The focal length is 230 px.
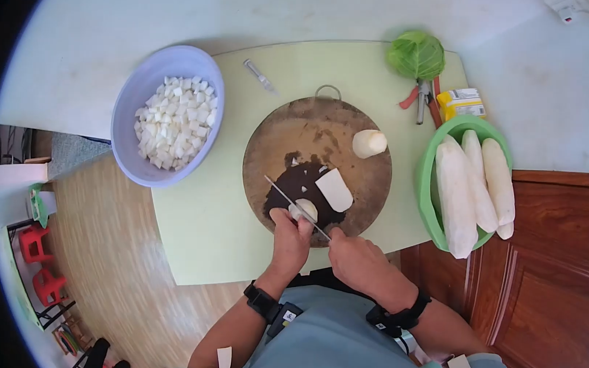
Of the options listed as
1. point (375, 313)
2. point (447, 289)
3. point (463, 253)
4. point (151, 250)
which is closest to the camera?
point (375, 313)

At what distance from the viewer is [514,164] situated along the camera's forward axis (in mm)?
389

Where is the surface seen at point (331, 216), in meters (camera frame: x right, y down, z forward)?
(0.080, 0.071, 0.479)

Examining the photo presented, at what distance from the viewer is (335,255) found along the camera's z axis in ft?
1.08

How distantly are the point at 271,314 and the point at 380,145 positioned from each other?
36.1cm

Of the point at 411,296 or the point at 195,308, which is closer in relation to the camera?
the point at 411,296

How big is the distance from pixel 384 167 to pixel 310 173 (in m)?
0.17

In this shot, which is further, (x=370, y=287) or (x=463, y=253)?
(x=463, y=253)

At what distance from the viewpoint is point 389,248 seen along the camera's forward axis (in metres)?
0.52

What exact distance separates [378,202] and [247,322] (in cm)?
37.6

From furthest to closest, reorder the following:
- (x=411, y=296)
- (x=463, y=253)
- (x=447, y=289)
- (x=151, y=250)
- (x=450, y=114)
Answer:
(x=151, y=250), (x=447, y=289), (x=450, y=114), (x=463, y=253), (x=411, y=296)

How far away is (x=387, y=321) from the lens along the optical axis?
11.25 inches

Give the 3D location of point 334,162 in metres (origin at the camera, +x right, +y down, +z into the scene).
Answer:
(0.088, -0.047, 0.483)

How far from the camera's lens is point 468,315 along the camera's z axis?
1.905ft

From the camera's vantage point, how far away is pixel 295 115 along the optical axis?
1.546 feet

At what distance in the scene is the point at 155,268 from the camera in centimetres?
117.7

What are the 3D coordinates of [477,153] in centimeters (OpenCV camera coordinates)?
(43.9, -7.8, 41.1)

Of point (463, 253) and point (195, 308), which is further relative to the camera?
point (195, 308)

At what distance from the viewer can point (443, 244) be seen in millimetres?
398

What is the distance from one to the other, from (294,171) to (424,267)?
931 millimetres

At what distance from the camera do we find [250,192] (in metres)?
0.48

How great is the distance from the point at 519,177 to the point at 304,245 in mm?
585

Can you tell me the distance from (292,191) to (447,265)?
770 mm
